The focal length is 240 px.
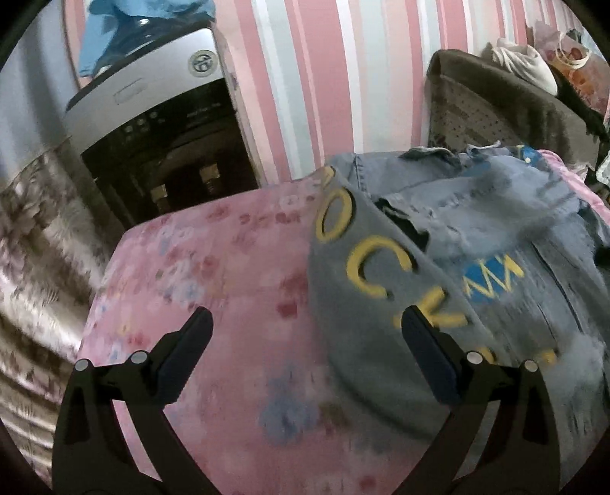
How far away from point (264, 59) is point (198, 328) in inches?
28.09

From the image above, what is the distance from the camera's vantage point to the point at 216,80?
301 millimetres

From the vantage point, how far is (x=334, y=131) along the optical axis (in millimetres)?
730

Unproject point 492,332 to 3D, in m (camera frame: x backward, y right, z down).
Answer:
(-0.132, 0.149, 0.071)

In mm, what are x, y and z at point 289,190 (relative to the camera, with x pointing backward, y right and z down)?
(-323, -21, -74)

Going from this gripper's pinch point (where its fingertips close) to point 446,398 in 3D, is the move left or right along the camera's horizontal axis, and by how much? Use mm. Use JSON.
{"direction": "right", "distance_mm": 48}

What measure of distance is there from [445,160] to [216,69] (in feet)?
1.282

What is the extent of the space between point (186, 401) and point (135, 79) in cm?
46.4

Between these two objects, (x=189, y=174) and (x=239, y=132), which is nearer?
(x=239, y=132)

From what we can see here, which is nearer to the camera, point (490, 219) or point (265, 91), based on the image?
point (490, 219)

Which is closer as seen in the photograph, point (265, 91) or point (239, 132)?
point (239, 132)

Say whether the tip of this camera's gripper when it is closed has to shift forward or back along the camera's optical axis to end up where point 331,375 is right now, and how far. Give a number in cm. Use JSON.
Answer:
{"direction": "forward", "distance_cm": 2.0}

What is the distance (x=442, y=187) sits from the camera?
23.1cm

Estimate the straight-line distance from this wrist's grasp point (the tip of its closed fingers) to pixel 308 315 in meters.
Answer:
0.063

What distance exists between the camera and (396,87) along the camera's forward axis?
62.3cm

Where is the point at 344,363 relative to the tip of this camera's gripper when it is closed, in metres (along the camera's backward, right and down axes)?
(-0.016, 0.028, 0.048)

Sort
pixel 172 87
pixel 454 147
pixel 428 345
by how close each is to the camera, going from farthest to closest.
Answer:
pixel 454 147 > pixel 172 87 > pixel 428 345

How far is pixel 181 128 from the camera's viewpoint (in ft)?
1.129

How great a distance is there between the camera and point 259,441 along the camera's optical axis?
0.119m

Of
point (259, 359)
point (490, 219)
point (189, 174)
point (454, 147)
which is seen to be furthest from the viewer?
point (454, 147)

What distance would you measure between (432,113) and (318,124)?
0.450 meters

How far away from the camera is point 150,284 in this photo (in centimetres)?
24.1

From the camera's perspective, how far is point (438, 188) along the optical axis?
0.758 feet

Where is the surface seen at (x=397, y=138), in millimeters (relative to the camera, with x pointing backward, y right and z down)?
(-774, 351, -397)

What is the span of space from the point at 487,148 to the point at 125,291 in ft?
1.902

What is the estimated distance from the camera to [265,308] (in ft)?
0.654

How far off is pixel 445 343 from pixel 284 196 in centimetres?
27.6
